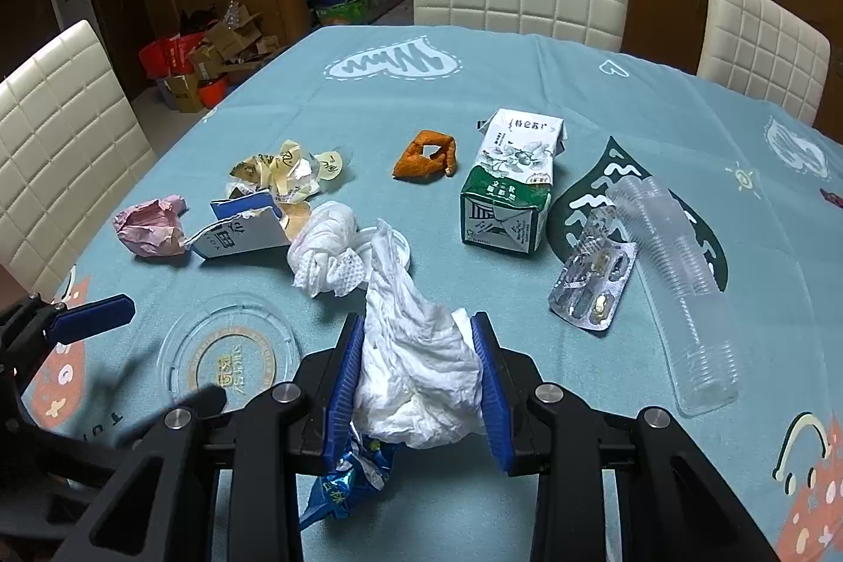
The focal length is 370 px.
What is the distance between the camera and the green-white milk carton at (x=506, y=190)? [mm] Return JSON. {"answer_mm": 199}
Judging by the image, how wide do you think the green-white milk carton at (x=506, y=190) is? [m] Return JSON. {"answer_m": 0.048}
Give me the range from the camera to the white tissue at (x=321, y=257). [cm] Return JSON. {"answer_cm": 18.0}
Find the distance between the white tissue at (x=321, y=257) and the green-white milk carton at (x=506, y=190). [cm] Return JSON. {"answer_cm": 10.6}
